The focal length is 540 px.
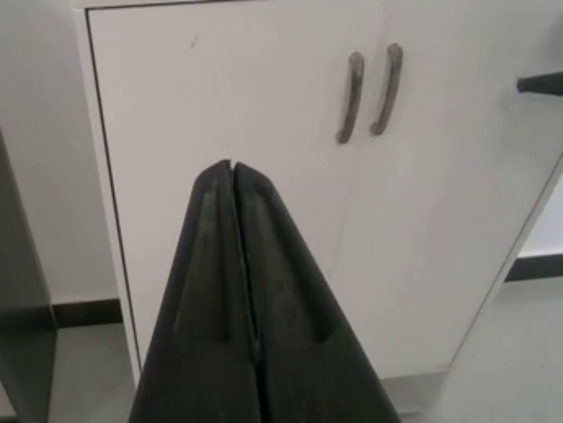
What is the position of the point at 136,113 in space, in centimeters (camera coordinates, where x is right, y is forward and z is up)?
(-12.6, 44.9, 8.5)

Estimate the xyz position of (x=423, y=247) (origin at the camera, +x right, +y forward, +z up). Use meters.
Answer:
(0.163, 0.669, -0.042)

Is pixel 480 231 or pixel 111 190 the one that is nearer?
pixel 111 190

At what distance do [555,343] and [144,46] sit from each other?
100.8 centimetres

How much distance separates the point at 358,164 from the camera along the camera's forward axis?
552 mm

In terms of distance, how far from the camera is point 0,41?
62.6cm

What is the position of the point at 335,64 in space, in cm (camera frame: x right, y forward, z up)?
(4.4, 47.2, 12.6)

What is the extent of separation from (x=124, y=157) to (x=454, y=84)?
12.24 inches

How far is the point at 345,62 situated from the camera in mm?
473

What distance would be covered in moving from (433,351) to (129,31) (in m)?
0.66

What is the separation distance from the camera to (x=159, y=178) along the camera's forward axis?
50.0 centimetres

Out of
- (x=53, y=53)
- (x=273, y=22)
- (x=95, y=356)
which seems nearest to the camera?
(x=273, y=22)

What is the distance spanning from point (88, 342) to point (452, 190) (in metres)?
0.70

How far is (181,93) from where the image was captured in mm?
449

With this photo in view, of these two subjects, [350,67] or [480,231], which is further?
[480,231]

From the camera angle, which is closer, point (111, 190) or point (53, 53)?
point (111, 190)

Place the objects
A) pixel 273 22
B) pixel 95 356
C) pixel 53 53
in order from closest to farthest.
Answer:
pixel 273 22 → pixel 53 53 → pixel 95 356

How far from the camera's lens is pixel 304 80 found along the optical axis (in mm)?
473

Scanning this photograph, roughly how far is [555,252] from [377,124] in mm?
863

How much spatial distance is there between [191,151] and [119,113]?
76 mm

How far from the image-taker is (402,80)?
19.86 inches

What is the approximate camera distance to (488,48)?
507 mm

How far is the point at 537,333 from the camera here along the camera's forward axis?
1.12 meters
